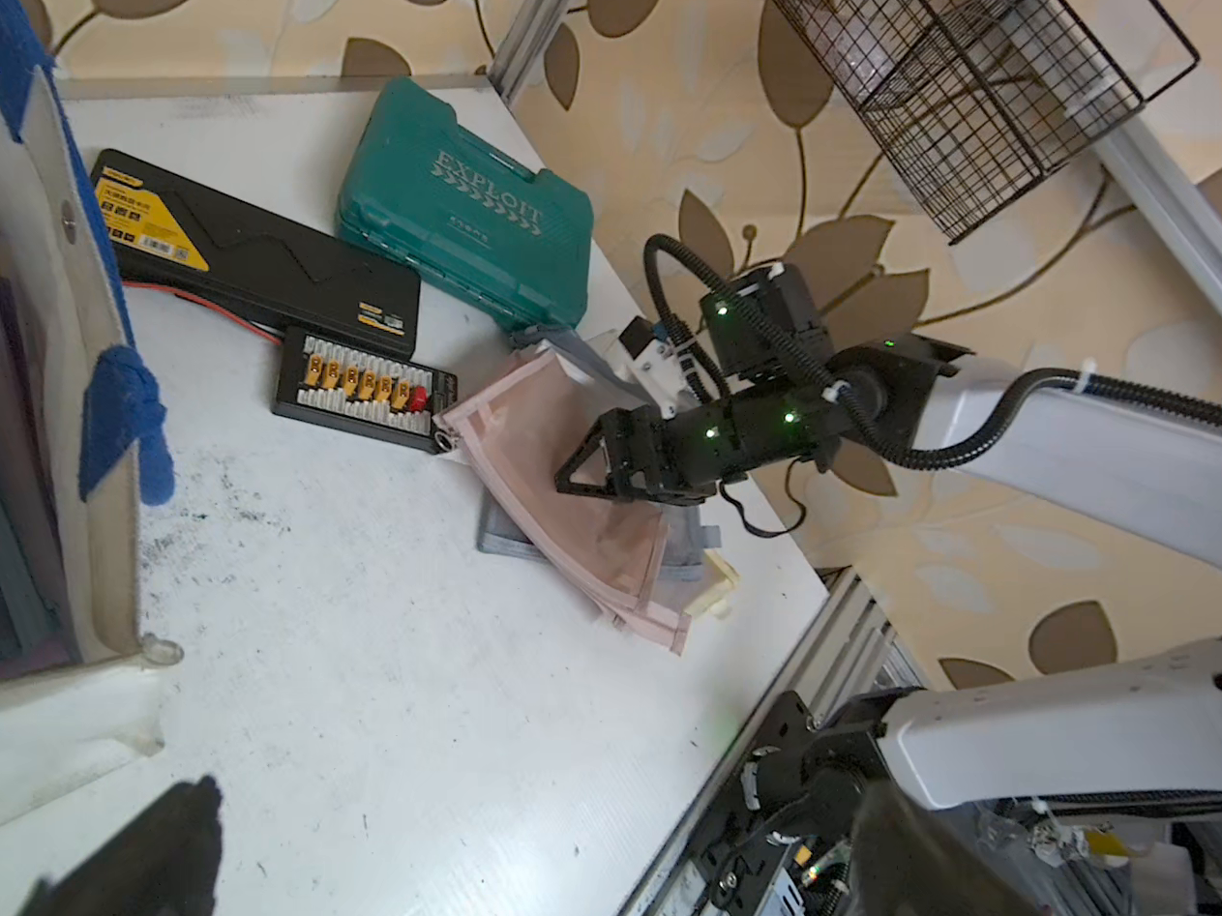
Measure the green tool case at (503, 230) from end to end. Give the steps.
True size ≈ 23.4 cm
Edges: (357, 148), (586, 277)
Size in pixels = √((586 - 357)² + (277 - 148)²) = 263 px
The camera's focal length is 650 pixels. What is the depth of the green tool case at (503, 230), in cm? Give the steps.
Distance from the camera = focal length × true size / size in pixels = 650 × 23.4 / 263 = 57.8 cm
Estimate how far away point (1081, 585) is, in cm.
62.6
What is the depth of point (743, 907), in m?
0.495
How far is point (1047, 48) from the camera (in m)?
0.485
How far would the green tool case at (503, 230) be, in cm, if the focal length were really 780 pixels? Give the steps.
Distance from the camera = focal length × true size / size in pixels = 780 × 23.4 / 263 = 69.4 cm
